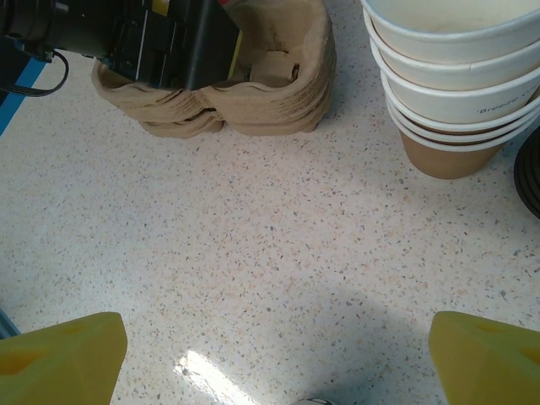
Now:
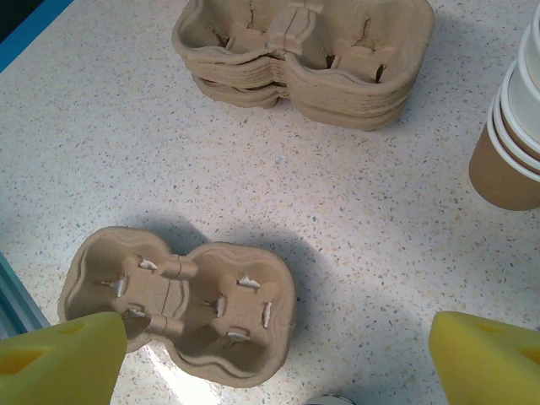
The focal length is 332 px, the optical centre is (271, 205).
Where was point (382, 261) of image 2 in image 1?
[340, 256]
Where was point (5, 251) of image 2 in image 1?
[12, 316]
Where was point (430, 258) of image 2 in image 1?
[386, 244]
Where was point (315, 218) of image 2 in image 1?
[272, 228]
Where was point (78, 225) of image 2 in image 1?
[68, 279]
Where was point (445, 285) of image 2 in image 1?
[405, 267]
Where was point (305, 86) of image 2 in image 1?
[223, 108]
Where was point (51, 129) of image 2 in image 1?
[36, 195]
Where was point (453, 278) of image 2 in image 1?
[411, 258]
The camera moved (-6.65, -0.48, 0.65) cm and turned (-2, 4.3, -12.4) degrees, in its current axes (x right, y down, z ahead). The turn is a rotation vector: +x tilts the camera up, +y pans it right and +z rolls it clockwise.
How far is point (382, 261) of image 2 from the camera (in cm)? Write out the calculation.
Match in image 1: (340, 256)
Lens distortion: small
With the camera's turn undone = (340, 256) rotated by (2, -4.3, 12.4) degrees = (303, 254)
Shift in x = 303 - 382 = -79 px
Pixels from centre = 303 - 271 = 32 px
Depth = (focal length · move right - pixels from centre · move ahead) / shift = (332 · (-6.65) - 32 · 0.65) / (-79) = (-2207.8 - 20.8) / (-79) = -2228.6 / (-79) = 28.2 cm
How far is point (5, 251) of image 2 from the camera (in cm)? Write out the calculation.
Match in image 1: (12, 316)
Lens distortion: small
With the camera's turn undone = (12, 316) rotated by (2, -4.3, 12.4) degrees = (-46, 246)
Shift in x = -46 - 5 = -51 px
Pixels from centre = -46 - 271 = -317 px
Depth = (focal length · move right - pixels from centre · move ahead) / shift = (332 · (-6.65) - (-317) · 0.65) / (-51) = (-2207.8 - (-206.05)) / (-51) = -2001.75 / (-51) = 39.2 cm
